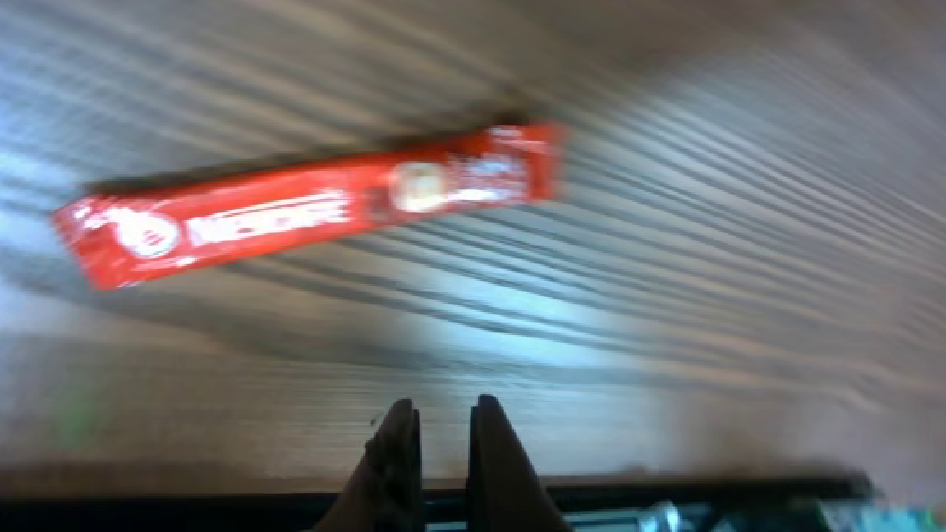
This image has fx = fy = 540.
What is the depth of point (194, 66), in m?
0.15
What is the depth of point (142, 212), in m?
0.16
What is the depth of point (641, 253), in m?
0.24
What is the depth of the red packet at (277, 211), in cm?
17.4
